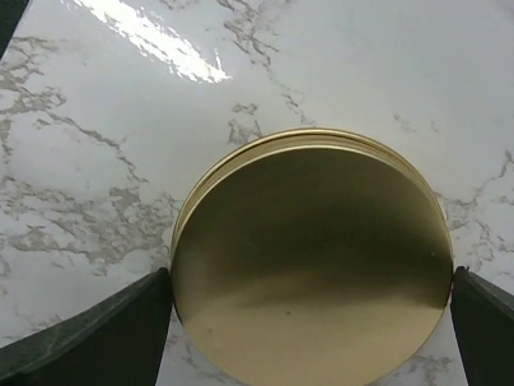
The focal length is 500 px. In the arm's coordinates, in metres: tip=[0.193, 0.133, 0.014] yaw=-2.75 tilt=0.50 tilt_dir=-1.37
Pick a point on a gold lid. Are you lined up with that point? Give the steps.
Gold lid: at (313, 261)
Going straight down, the gripper lands at: (309, 291)
Offset right in the image ≈ 0.001 m
Offset up in the image ≈ 0.012 m
Image right, in the arm's axes = (cos(yaw), sin(yaw)) = (cos(-2.75), sin(-2.75)) = (-0.924, -0.382)
Image up, in the arm's axes = (-sin(yaw), cos(yaw)) = (0.382, -0.924)
Move = offset right × image right + offset up × image up = 0.001 × (-0.924, -0.382) + 0.012 × (0.382, -0.924) = (0.004, -0.011) m
Target = tip + move = (0.193, 0.133) + (0.004, -0.011) = (0.197, 0.122) m
Distance to move = √(0.004² + (-0.011)²) = 0.012 m
Lined up (within 0.02 m)? 0.012 < 0.02, so yes
